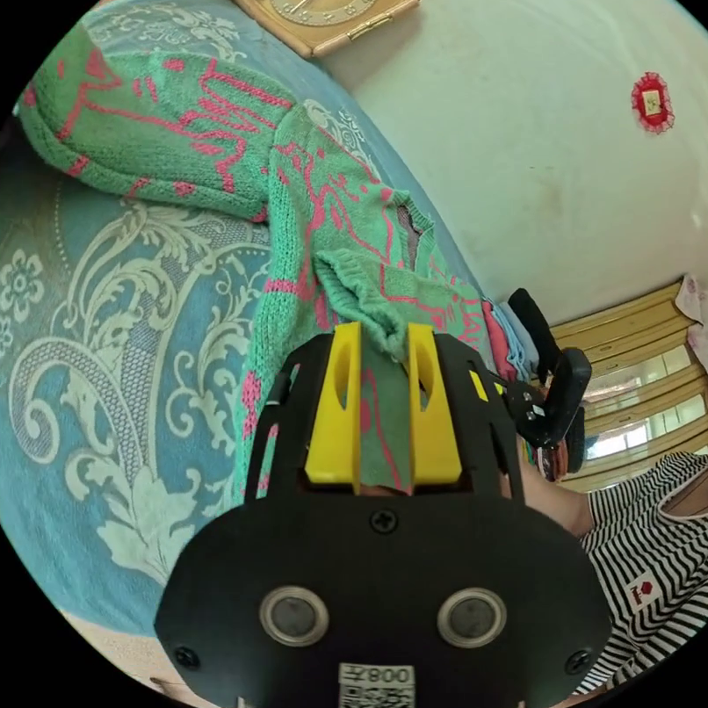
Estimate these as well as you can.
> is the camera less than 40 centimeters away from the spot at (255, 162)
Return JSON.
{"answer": true}
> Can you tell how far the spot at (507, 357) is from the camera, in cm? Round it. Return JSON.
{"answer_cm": 99}
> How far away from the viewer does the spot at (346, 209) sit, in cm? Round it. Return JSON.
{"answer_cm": 32}
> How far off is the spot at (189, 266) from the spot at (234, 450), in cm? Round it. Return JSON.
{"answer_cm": 14}
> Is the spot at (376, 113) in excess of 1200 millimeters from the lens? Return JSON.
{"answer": false}
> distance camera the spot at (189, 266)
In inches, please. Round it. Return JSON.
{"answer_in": 6}
